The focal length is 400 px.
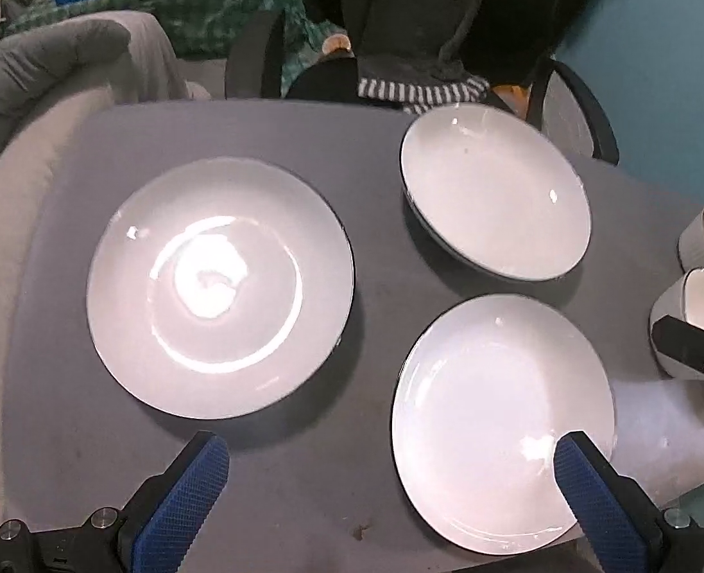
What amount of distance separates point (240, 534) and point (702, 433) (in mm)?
443

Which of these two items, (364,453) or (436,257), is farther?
(436,257)

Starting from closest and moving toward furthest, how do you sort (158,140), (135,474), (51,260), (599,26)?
(135,474), (51,260), (158,140), (599,26)

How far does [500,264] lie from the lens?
275 millimetres

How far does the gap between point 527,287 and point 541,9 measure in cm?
60.0

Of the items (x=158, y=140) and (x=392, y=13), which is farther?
(x=392, y=13)

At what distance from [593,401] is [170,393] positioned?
11.00 inches

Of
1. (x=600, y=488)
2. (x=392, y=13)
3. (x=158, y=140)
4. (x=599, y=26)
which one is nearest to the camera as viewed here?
(x=600, y=488)

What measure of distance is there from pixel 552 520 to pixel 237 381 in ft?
0.723

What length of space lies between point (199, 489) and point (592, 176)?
17.39 inches

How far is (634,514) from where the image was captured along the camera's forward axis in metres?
0.059

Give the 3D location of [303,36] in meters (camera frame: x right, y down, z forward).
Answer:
(-0.208, -0.960, 1.295)

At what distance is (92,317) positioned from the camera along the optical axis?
0.203 m

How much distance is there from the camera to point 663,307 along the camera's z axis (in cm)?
28.2

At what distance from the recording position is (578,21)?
80.1 centimetres

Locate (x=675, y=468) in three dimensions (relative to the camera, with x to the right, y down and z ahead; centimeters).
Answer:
(30.6, 16.9, 25.1)

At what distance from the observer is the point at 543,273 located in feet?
0.877

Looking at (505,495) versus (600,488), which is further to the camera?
(505,495)

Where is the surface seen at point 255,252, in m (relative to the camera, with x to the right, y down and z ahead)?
(-0.065, -0.023, 0.259)

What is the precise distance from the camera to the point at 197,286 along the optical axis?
247mm

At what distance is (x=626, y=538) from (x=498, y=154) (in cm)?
32.2

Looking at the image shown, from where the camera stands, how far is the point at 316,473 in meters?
0.220

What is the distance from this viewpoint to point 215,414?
0.648 feet
